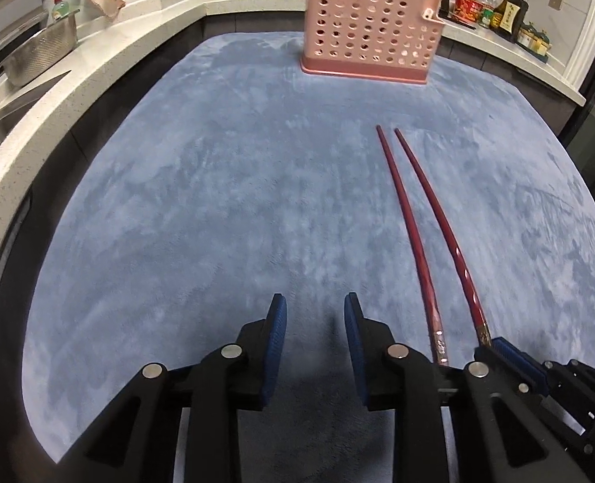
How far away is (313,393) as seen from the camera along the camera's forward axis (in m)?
0.134

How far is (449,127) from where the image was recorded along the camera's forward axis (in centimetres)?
25.8

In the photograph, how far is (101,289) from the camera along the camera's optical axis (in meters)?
0.159

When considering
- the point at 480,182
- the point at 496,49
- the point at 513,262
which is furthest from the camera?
the point at 496,49

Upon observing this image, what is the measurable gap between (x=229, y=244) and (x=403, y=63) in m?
0.324

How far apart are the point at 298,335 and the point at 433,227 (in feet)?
0.425

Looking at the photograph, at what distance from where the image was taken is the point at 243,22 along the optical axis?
1.697 ft

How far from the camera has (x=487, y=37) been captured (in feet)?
1.555

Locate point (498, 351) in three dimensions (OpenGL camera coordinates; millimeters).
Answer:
(132, -76, -130)

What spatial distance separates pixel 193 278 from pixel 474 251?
0.208 metres

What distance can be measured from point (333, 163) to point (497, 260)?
16.2 centimetres

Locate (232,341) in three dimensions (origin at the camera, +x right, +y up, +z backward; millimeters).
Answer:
(-39, -59, -149)

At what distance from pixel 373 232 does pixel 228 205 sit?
10.8cm

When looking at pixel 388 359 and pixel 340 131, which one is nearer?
pixel 388 359

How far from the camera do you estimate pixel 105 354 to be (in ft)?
0.449

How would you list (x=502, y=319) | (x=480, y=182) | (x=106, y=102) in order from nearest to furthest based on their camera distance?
1. (x=502, y=319)
2. (x=480, y=182)
3. (x=106, y=102)

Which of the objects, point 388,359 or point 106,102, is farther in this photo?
point 106,102

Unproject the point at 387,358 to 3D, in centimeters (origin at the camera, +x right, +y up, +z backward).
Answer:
(2.8, -3.7, -7.5)

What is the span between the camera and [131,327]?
148 millimetres

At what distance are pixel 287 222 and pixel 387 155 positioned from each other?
0.376ft

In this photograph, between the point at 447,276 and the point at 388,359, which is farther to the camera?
the point at 447,276

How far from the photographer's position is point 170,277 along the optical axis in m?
0.166

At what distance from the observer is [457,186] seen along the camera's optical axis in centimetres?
21.2
